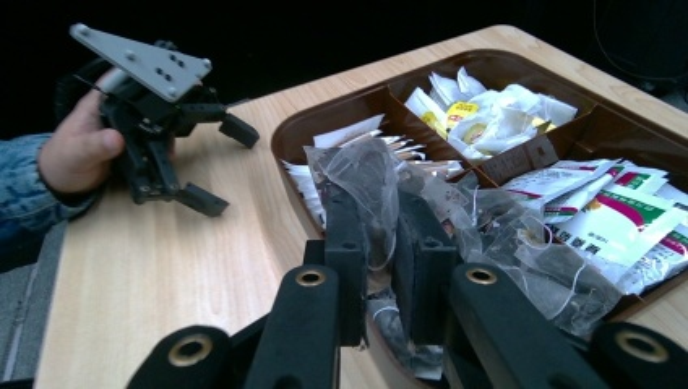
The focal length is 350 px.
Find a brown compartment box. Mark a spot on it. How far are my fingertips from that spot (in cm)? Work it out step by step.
Where the fingertips would meet: at (371, 214), depth ≈ 11.2 cm
Brown compartment box: at (607, 133), depth ≈ 28.4 cm
Forward = object depth - fingertip depth = 28.4 - 11.2 = 17.2 cm
Right of the fingertips ≈ 20.6 cm
Down from the fingertips ≈ -5.6 cm
Distance = √(forward² + right² + down²) = √(17.2² + 20.6² + (-5.6)²) = 27.4 cm
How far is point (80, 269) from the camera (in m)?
0.30
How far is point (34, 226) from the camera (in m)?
0.32
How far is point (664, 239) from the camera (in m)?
0.21
